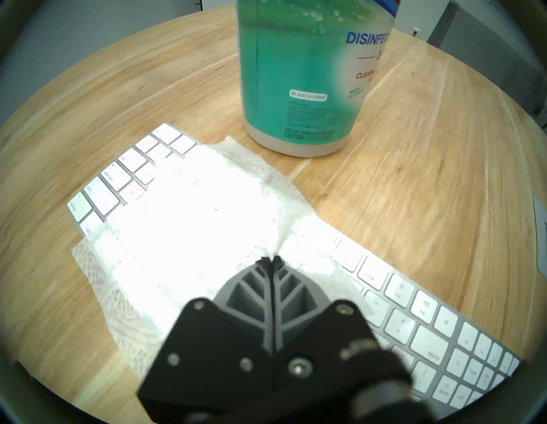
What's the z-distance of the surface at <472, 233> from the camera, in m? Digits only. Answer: 0.149
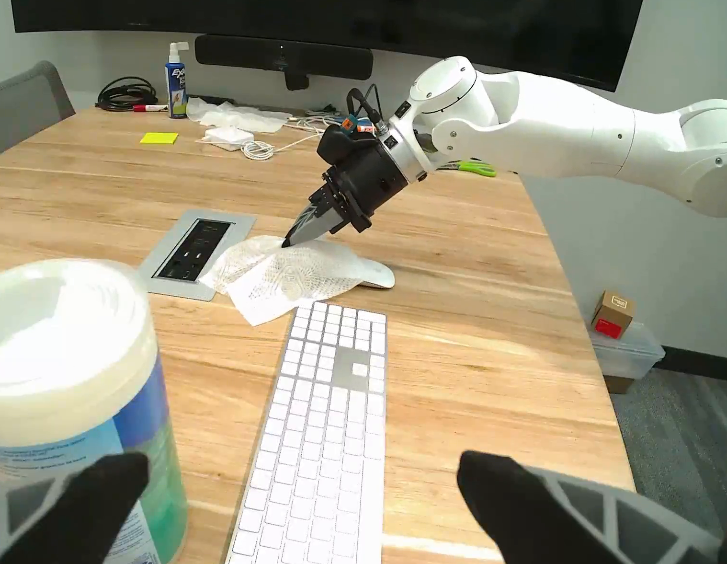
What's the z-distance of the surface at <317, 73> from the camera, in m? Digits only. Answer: 1.202
